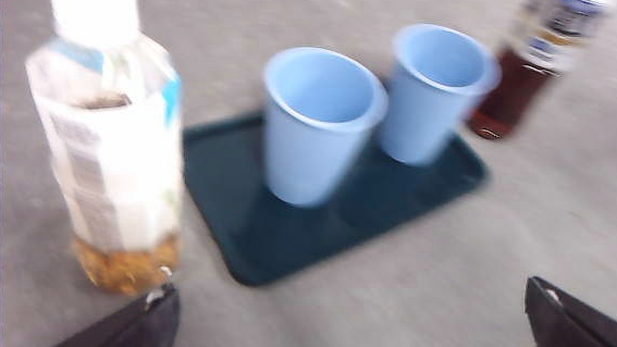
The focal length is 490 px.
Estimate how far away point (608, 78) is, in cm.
68.4
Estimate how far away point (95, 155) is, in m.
0.239
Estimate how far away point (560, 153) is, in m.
0.557
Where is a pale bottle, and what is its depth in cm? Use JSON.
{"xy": [107, 131], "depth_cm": 23.0}
